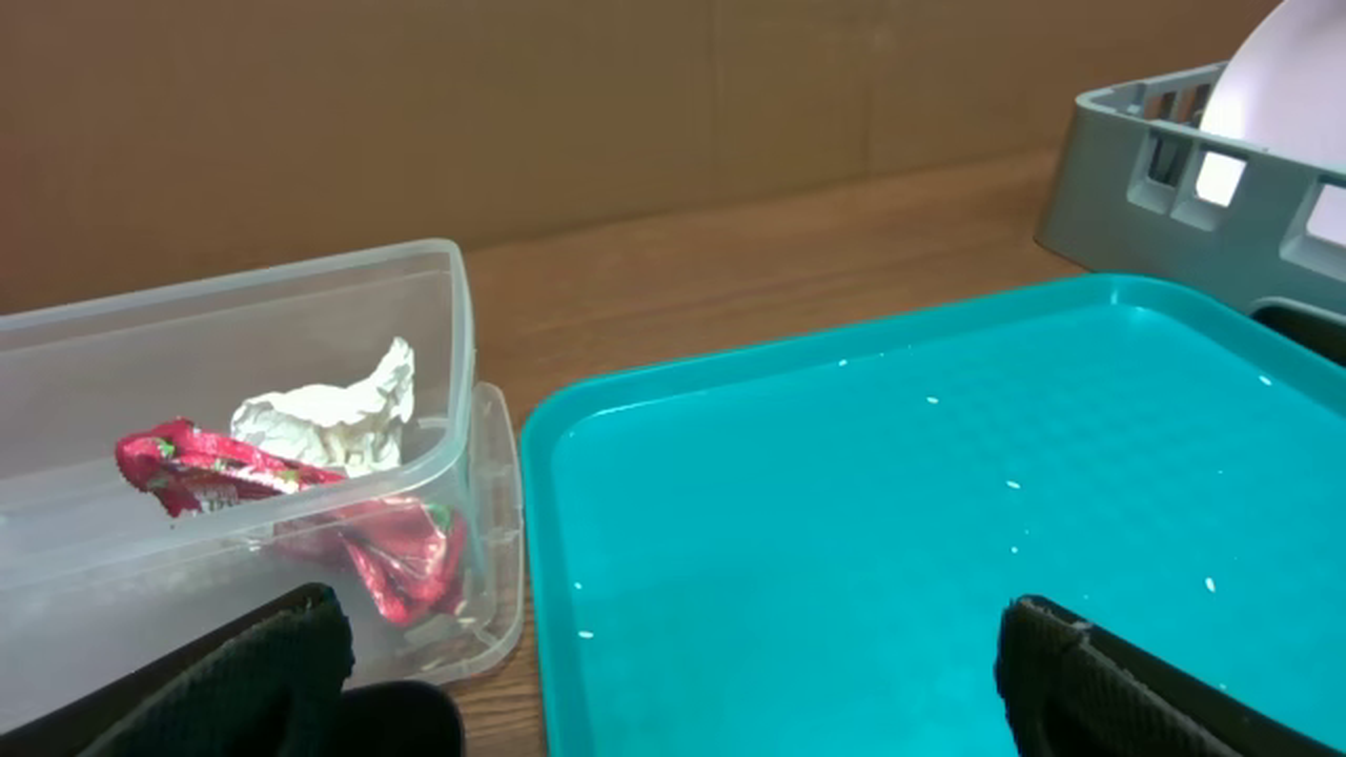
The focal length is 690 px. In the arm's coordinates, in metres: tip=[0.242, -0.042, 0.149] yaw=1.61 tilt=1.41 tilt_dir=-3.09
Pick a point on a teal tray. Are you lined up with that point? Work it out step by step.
Teal tray: at (806, 497)
Spot straight below the gripper: below the picture
Gap right in the picture ≈ 0.052 m
Gap up in the picture ≈ 0.175 m
Picture right, in the arm's axes = (cos(yaw), sin(yaw)) = (cos(1.61), sin(1.61)) = (-0.039, 0.999)
Picture up, in the arm's axes = (-sin(yaw), cos(yaw)) = (-0.999, -0.039)
Move = gap right × picture right + gap up × picture up = 0.052 × (-0.039, 0.999) + 0.175 × (-0.999, -0.039) = (-0.177, 0.045) m
Goal = tip + move = (0.242, -0.042) + (-0.177, 0.045) = (0.065, 0.003) m
Length of the move = √((-0.177)² + 0.045²) = 0.183 m
Lined up (within 0.02 m)? 0.183 ≥ 0.02, so no
